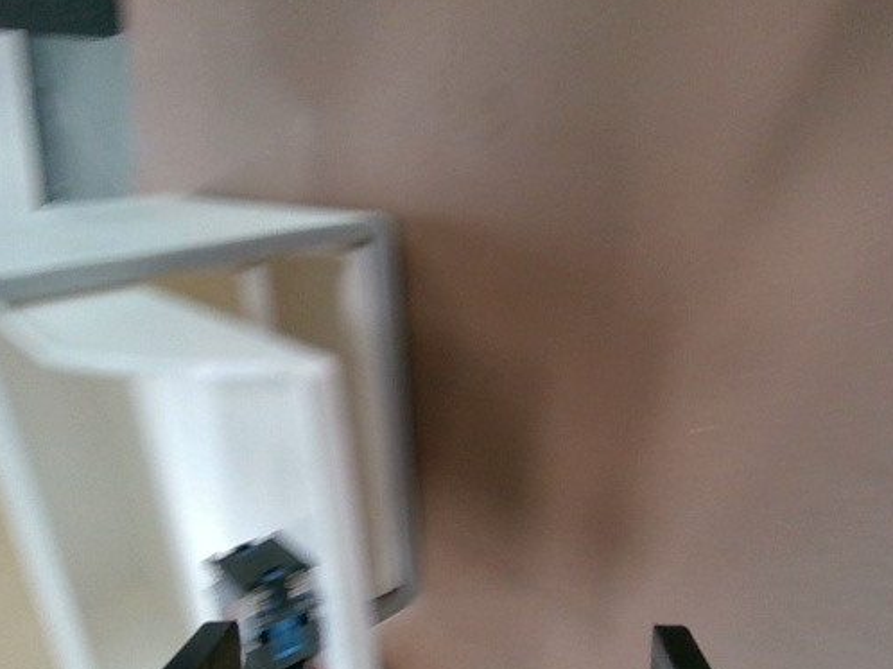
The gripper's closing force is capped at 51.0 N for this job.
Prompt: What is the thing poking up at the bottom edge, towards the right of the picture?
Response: It looks like the dark tip of one of the gripper's fingers.

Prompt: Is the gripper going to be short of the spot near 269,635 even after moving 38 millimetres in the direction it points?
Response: Yes.

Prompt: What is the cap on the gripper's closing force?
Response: 51.0 N

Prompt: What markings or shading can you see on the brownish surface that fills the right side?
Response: It is mostly plain, with soft, blurry darker shadows across it.

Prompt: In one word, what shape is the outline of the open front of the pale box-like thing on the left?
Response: Rectangular

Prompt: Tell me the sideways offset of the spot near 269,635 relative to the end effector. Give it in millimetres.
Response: Left: 72 millimetres.

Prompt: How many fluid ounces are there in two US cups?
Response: 16 fluid ounces

